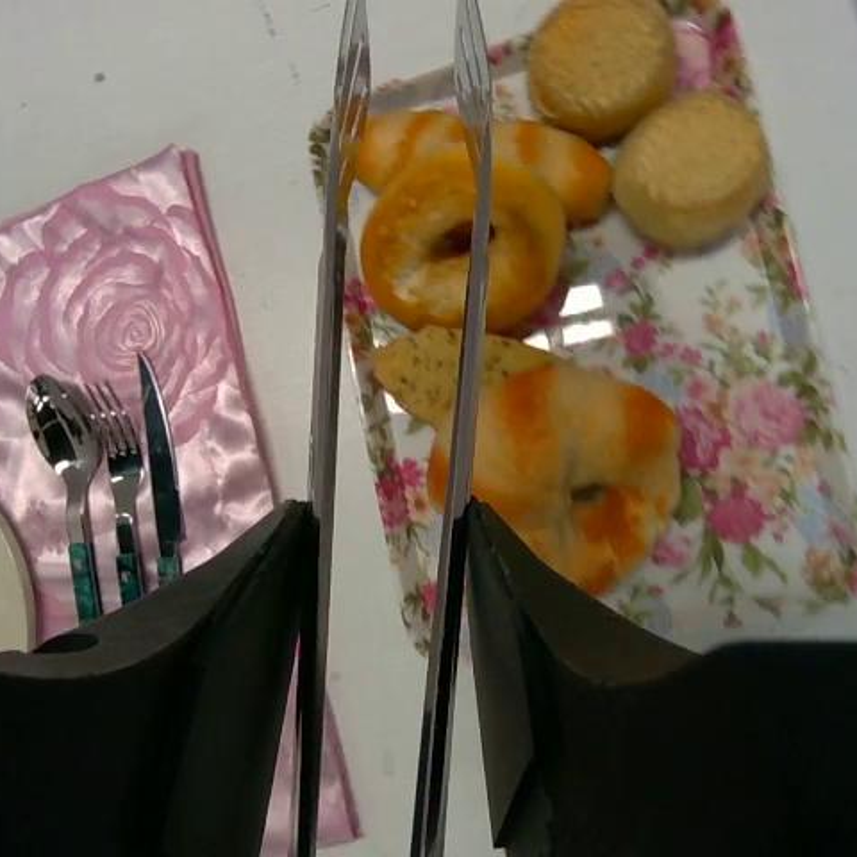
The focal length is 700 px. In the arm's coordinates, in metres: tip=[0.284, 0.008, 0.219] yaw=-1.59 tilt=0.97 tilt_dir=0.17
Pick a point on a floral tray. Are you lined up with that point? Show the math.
Floral tray: pixel (773, 465)
Going straight down, the gripper lands at: (512, 495)
Offset right in the image ~ 0.121 m
Offset up in the image ~ 0.015 m
Image right, in the arm's axes = (cos(yaw), sin(yaw)) = (cos(-1.59), sin(-1.59)) = (-0.019, -1.000)
Image up, in the arm's axes = (-sin(yaw), cos(yaw)) = (1.000, -0.019)
Move = offset right * image right + offset up * image up = 0.121 * (-0.019, -1.000) + 0.015 * (1.000, -0.019) = (0.013, -0.121) m
Target = tip + move = (0.284, 0.008) + (0.013, -0.121) = (0.297, -0.113) m
Length of the move = sqrt(0.013**2 + (-0.121)**2) = 0.122 m
Lined up (within 0.02 m)? 0.122 >= 0.02, so no
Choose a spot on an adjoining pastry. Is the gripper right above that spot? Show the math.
Adjoining pastry: pixel (568, 161)
Going straight down, the gripper lands at: (512, 495)
Offset right in the image ~ 0.030 m
Offset up in the image ~ 0.152 m
Image right, in the arm's axes = (cos(yaw), sin(yaw)) = (cos(-1.59), sin(-1.59)) = (-0.019, -1.000)
Image up, in the arm's axes = (-sin(yaw), cos(yaw)) = (1.000, -0.019)
Move = offset right * image right + offset up * image up = 0.030 * (-0.019, -1.000) + 0.152 * (1.000, -0.019) = (0.151, -0.033) m
Target = tip + move = (0.284, 0.008) + (0.151, -0.033) = (0.435, -0.025) m
Length of the move = sqrt(0.151**2 + (-0.033)**2) = 0.155 m
Lined up (within 0.02 m)? 0.155 >= 0.02, so no
